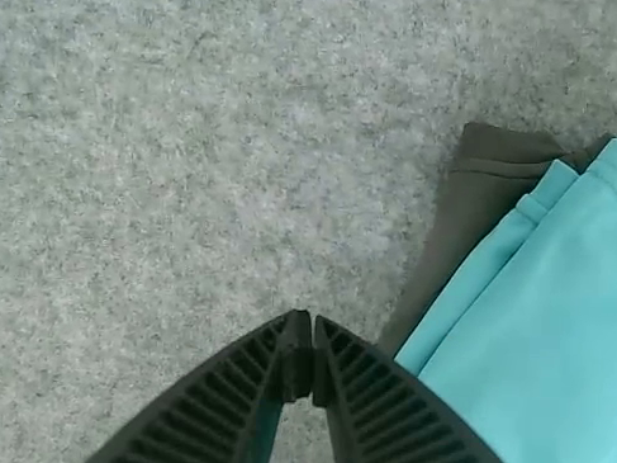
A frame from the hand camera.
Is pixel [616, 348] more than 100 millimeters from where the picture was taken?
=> Yep.
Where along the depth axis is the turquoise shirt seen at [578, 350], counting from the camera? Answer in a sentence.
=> It's about 250 millimeters away.
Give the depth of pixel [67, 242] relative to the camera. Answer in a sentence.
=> Pixel [67, 242] sits about 274 millimeters away.
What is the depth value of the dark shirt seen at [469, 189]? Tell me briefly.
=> Estimated at 264 millimeters.
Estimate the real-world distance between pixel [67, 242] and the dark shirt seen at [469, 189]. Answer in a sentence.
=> It comes to 188 millimeters.
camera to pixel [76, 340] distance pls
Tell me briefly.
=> About 278 millimeters from the camera.
